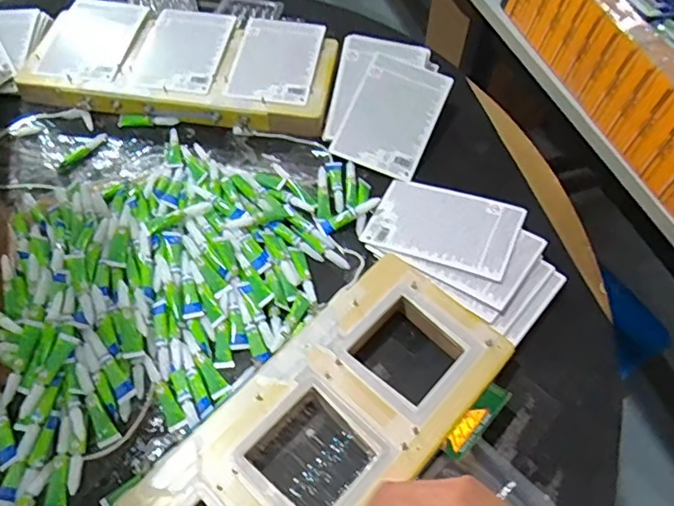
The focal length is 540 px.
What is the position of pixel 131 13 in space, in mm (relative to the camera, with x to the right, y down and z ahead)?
(-311, -362, 816)

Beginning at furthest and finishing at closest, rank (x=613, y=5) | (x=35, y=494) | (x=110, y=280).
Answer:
(x=613, y=5) → (x=110, y=280) → (x=35, y=494)

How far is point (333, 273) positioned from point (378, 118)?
0.235 m

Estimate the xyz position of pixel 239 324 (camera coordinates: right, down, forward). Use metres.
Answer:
(-0.104, 0.076, 0.573)

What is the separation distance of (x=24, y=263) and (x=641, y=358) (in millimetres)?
1331

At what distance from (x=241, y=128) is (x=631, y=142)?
0.526 meters

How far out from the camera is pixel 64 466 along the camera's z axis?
0.490 m

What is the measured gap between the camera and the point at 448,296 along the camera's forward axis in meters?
0.576

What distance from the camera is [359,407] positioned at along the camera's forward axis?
50.5cm

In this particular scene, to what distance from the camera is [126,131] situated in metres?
0.739

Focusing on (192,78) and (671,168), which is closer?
(671,168)

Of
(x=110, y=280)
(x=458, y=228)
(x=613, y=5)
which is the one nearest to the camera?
(x=110, y=280)

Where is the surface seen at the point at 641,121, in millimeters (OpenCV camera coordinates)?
(398, -171, 706)

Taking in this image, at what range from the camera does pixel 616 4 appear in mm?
723

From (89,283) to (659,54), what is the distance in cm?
73.6

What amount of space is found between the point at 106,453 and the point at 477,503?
1.146 feet

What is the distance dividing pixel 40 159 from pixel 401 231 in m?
0.478

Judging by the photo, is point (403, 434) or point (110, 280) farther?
point (110, 280)

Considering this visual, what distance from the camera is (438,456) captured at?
0.502 m

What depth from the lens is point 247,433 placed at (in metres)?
0.486

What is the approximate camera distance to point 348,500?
0.464 m

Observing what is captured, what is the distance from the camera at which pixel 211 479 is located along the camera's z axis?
1.522 feet
